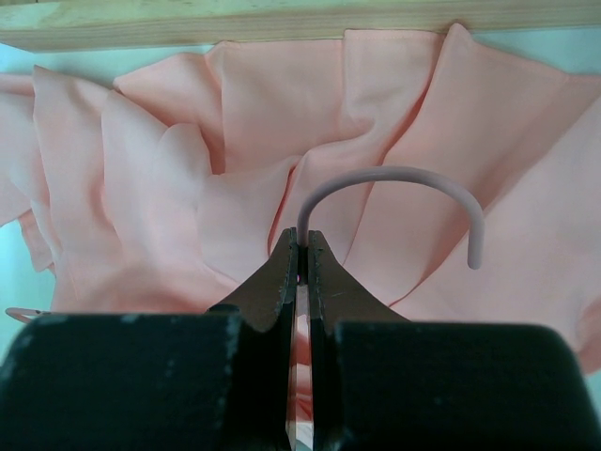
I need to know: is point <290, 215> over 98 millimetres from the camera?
Yes.
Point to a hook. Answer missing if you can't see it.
<302, 235>
